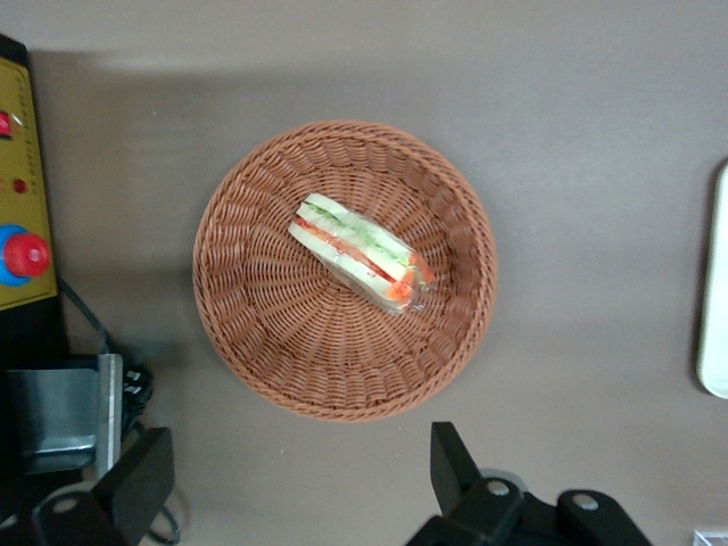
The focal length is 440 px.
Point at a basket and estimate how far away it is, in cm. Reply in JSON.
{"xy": [251, 341], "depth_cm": 46.6}
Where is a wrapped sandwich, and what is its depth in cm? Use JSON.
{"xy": [362, 253], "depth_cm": 36.6}
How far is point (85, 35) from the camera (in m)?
0.448
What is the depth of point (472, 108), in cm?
45.1
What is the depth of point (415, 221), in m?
0.454
